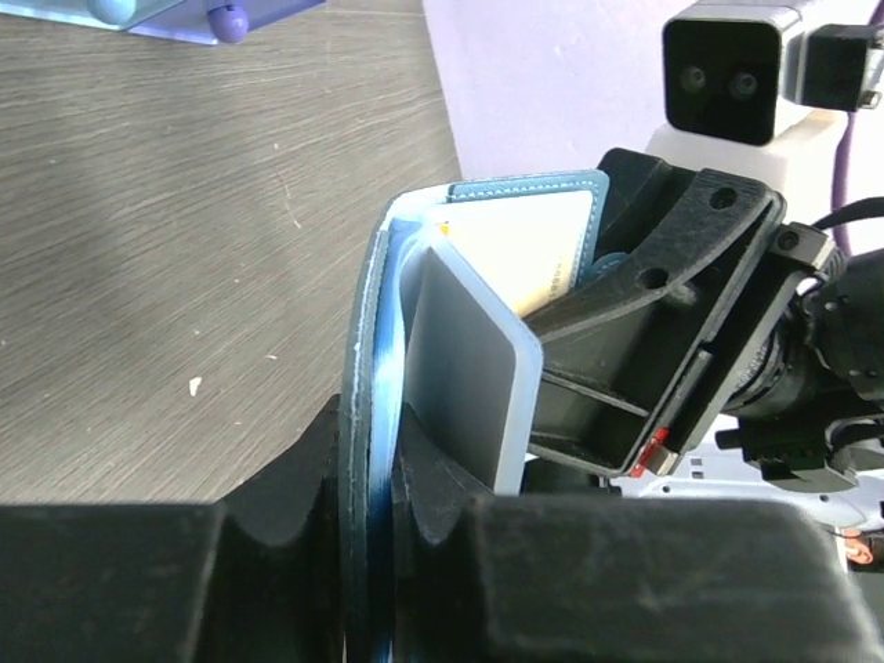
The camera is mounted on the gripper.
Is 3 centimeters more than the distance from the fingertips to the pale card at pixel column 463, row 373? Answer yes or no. No
